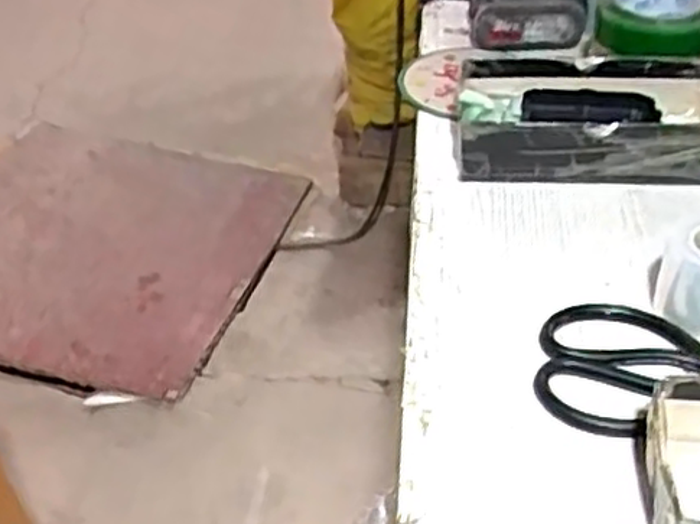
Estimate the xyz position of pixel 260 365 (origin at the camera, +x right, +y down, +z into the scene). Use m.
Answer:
(-0.168, 0.195, 1.707)

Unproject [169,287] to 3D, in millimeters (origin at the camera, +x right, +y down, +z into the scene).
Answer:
(-372, 54, 1883)

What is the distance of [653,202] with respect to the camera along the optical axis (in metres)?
0.745

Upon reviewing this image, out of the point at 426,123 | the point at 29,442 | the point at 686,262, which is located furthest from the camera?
the point at 29,442

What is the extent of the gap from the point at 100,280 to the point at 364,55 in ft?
2.315

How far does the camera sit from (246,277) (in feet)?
6.218

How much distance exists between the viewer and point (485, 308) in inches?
25.01

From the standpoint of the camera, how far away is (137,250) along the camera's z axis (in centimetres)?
194.3

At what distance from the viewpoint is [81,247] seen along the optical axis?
191.1 cm

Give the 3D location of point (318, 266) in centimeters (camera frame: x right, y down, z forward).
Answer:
(-6.8, 0.9, 195.8)

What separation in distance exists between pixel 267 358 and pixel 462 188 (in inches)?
40.68

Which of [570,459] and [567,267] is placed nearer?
[570,459]

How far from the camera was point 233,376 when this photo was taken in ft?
5.392

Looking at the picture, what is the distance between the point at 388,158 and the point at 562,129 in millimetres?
1302

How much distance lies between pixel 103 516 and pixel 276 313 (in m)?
0.521

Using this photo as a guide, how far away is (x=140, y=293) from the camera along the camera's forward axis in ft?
6.106

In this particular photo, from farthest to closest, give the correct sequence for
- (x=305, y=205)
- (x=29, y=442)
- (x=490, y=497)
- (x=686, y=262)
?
(x=305, y=205) → (x=29, y=442) → (x=686, y=262) → (x=490, y=497)

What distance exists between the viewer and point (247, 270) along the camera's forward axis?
191.1 centimetres

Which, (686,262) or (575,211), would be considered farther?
(575,211)

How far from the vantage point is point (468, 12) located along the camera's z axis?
0.980 metres

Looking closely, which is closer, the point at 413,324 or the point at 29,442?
the point at 413,324

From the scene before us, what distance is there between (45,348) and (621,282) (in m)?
1.376

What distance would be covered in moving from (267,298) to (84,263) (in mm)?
390
